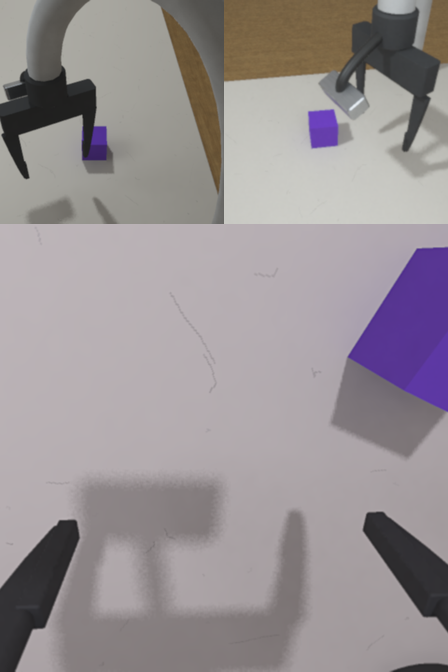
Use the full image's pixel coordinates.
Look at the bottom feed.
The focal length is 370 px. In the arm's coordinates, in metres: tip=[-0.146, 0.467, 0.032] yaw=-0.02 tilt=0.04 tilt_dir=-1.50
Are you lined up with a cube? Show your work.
Cube: pixel (436, 331)
Going straight down, the gripper lands at: (208, 440)
Gap right in the picture ≈ 0.072 m
Gap up in the picture ≈ 0.060 m
Picture right, in the arm's axes = (cos(yaw), sin(yaw)) = (cos(-0.02), sin(-0.02)) = (1.000, -0.020)
Picture up, in the arm's axes = (-sin(yaw), cos(yaw)) = (0.020, 1.000)
Move = gap right * picture right + gap up * picture up = 0.072 * (1.000, -0.020) + 0.060 * (0.020, 1.000) = (0.073, 0.059) m
Target = tip + move = (-0.146, 0.467) + (0.073, 0.059) = (-0.073, 0.526) m
Distance to move = sqrt(0.073^2 + 0.059^2) = 0.094 m
Lined up (within 0.02 m)? 0.094 >= 0.02, so no
